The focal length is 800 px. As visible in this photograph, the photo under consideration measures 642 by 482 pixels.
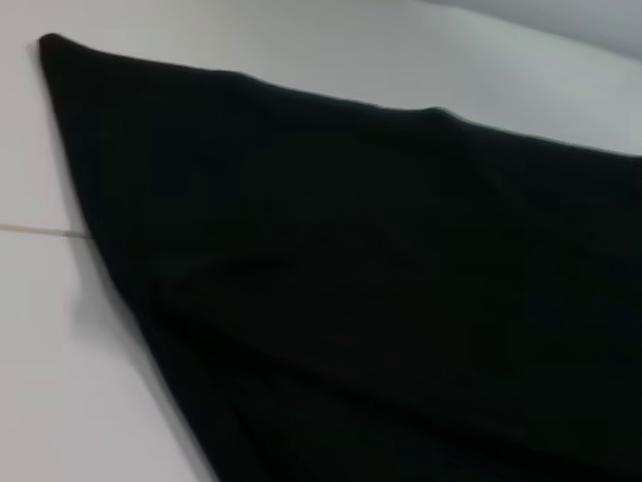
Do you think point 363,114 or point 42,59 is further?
point 363,114

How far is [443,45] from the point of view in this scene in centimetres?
79.9

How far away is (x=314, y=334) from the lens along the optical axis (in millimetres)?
320

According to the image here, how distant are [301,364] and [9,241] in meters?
0.12

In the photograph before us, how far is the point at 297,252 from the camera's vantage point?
0.37 m

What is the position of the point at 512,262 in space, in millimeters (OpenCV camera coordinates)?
(106, 12, 440)

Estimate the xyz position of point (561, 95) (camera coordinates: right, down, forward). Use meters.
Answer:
(0.240, -0.146, 0.802)

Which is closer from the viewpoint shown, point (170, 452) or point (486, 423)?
point (170, 452)

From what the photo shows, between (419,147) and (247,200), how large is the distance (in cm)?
18.1

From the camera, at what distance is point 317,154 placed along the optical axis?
47.1 cm

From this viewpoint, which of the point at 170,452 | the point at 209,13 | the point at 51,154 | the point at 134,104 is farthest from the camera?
the point at 209,13

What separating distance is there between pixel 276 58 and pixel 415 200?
191 mm

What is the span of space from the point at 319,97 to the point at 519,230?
0.546 ft

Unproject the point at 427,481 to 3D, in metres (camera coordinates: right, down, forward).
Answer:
(0.036, 0.082, 0.270)

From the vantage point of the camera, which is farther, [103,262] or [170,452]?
[103,262]

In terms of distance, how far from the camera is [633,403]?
1.180ft

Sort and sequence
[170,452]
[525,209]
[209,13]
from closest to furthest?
[170,452] → [525,209] → [209,13]

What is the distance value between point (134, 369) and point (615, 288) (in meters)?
0.30

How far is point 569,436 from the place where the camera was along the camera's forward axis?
321 mm

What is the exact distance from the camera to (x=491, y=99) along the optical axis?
2.309 ft

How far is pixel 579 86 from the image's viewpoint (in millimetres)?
864

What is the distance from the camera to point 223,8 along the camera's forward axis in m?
0.65

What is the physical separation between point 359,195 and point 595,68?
631 millimetres
